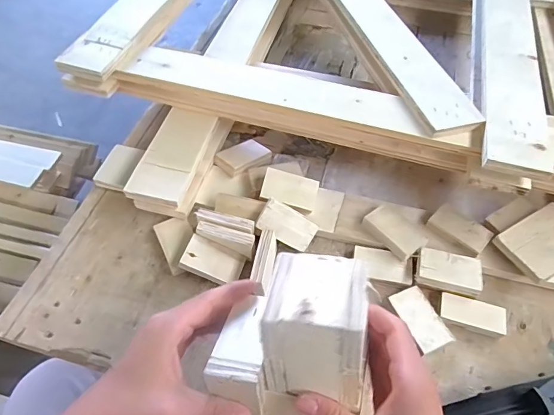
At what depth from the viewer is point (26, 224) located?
1.240 meters

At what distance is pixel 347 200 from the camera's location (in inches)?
21.65

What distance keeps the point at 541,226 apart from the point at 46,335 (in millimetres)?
599

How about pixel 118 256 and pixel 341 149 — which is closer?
pixel 118 256

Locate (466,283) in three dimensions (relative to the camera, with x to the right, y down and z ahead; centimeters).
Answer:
(21.5, 8.7, 46.4)

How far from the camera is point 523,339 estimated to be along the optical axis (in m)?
0.464

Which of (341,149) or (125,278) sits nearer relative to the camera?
(125,278)

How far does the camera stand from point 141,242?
522 mm

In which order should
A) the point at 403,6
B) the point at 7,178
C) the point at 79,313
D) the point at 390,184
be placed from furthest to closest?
the point at 7,178
the point at 403,6
the point at 390,184
the point at 79,313

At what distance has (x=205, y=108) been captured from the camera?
0.582 m

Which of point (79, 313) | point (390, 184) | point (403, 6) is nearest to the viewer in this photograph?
point (79, 313)

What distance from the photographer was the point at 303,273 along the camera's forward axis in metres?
0.313

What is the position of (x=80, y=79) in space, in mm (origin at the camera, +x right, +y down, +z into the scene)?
(-269, -176, 557)

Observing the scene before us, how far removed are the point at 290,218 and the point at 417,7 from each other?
0.672m

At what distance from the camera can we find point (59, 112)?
1580mm

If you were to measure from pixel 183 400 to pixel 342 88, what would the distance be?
0.430 m

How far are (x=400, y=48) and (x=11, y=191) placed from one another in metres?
1.133

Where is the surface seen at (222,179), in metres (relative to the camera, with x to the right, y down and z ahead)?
(-0.077, -0.039, 0.574)

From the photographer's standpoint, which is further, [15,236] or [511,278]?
[15,236]

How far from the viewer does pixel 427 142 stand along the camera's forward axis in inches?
20.02

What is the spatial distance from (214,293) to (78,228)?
0.283 meters

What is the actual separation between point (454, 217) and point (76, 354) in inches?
18.80

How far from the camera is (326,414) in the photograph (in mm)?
305
